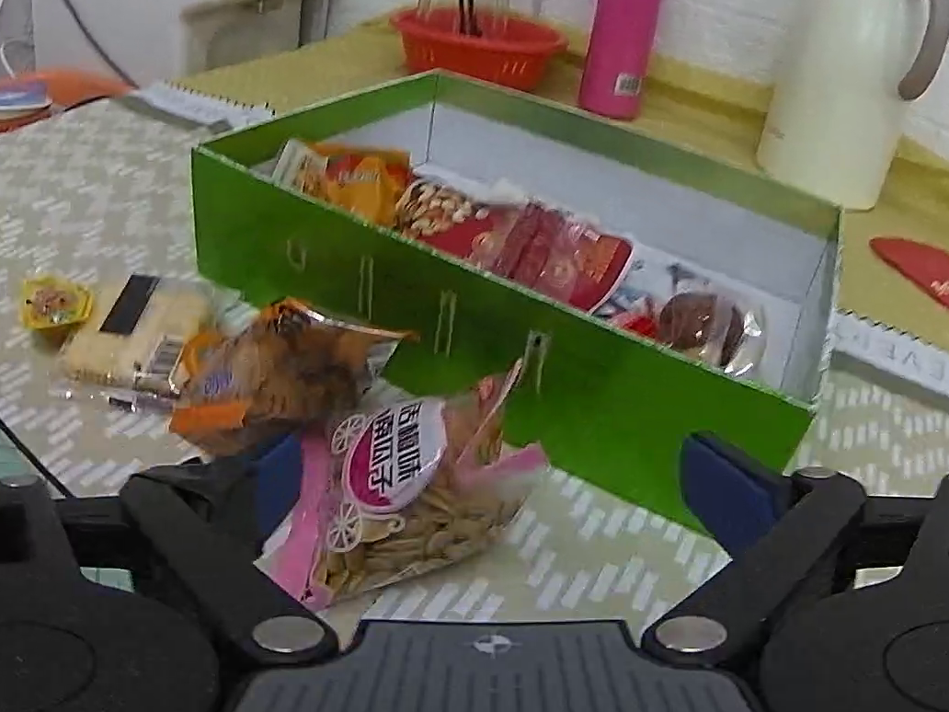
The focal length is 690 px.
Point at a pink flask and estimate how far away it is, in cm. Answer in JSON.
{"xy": [631, 24], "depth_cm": 63.7}
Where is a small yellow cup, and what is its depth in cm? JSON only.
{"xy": [56, 304], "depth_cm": 25.9}
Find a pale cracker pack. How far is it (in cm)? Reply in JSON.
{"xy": [134, 332], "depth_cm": 26.0}
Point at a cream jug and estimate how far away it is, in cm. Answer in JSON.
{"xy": [851, 65], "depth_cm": 52.5}
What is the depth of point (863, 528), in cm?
7.7
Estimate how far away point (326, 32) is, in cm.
90.1
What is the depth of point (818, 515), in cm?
8.0
